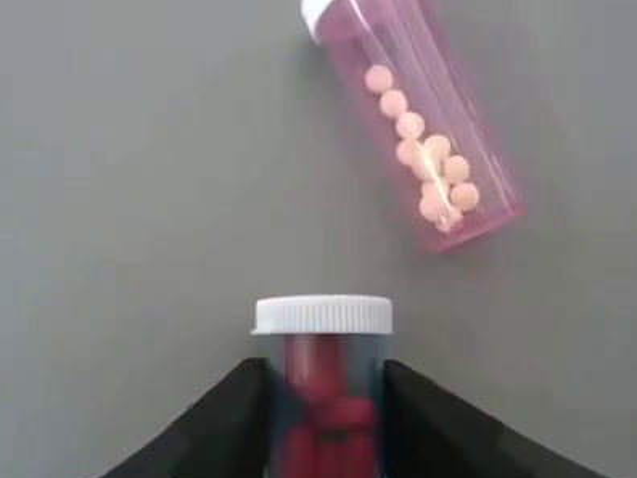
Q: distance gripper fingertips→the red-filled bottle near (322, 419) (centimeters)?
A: 1.9
